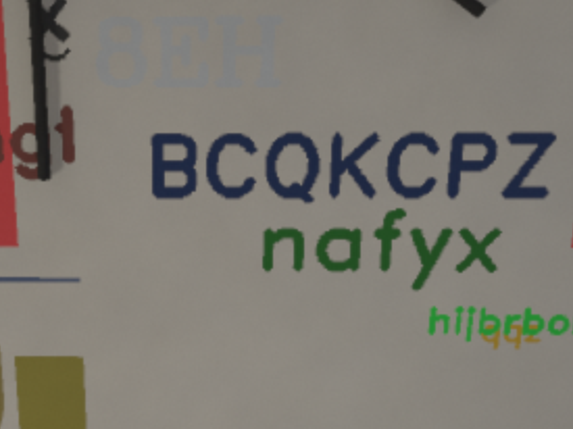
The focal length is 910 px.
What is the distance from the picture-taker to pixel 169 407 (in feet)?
1.03

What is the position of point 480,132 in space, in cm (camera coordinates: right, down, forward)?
(5.9, -2.6, 29.3)

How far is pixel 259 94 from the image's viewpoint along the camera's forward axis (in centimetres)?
28.2

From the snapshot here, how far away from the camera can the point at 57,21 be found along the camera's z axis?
26.8cm

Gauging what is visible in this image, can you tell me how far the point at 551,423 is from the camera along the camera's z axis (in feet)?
1.08

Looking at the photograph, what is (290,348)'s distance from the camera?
311mm

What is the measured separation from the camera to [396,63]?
0.28 m

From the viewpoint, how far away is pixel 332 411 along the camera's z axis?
0.32 meters

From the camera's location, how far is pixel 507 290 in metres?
0.31

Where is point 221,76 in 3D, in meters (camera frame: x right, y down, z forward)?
(-0.020, -0.043, 0.279)

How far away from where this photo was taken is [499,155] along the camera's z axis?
296 millimetres
